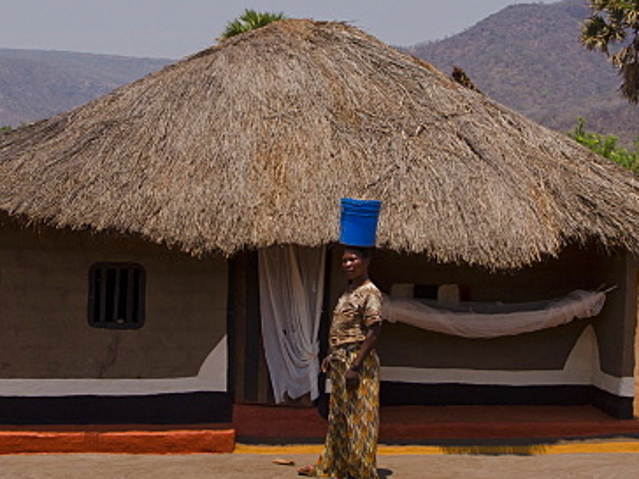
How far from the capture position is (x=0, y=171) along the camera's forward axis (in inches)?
398

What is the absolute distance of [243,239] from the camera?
9.61 metres

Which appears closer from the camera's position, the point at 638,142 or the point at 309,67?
the point at 309,67

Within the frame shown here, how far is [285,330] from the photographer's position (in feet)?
34.9

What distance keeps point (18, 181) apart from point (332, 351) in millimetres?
3205

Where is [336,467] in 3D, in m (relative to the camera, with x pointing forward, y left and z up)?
(8.69, -0.12, -1.68)

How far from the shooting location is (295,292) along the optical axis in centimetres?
1057

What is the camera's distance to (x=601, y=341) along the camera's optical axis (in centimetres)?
1130

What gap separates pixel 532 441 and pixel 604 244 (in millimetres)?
1843

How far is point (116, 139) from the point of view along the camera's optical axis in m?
10.5

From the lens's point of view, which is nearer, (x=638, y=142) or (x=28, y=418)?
(x=28, y=418)

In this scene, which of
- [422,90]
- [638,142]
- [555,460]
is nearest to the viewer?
[555,460]

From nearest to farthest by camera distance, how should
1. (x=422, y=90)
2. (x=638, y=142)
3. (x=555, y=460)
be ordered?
1. (x=555, y=460)
2. (x=422, y=90)
3. (x=638, y=142)

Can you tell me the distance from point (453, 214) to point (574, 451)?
7.52ft

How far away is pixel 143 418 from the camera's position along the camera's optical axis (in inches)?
407

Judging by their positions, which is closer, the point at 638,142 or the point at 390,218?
the point at 390,218

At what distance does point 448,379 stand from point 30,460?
3909 mm

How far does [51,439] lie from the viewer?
388 inches

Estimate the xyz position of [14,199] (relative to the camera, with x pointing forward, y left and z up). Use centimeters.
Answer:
(972, 251, 33)

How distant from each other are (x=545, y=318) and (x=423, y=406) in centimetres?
144

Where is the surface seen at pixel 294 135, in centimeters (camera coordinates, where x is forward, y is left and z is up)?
(1059, 23, 93)

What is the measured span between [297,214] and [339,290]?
118 centimetres

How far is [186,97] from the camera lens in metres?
11.0
